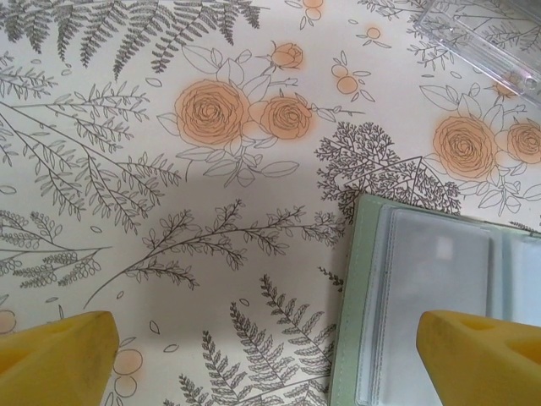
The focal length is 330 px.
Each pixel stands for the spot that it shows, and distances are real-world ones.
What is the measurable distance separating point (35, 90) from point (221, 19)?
0.11 metres

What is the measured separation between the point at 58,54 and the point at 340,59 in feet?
0.52

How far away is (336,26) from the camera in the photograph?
0.20 m

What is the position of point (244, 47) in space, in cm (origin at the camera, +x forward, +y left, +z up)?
(19.1, 1.7, 9.1)

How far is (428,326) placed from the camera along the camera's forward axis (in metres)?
0.09

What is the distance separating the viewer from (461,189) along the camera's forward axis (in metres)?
0.18

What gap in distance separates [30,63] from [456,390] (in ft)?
0.77

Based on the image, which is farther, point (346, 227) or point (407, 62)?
point (407, 62)

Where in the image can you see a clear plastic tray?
(479, 38)

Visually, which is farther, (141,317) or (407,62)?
(407,62)

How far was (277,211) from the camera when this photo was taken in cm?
17.1

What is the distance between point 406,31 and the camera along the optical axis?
206 mm

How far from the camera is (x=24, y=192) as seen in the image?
16.0 cm

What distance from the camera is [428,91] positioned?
0.20m

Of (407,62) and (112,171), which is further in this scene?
(407,62)

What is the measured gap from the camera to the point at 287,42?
19.5 cm

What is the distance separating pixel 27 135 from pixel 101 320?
0.13 metres

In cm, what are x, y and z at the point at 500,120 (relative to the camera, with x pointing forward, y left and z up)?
(19.9, -13.9, 5.1)
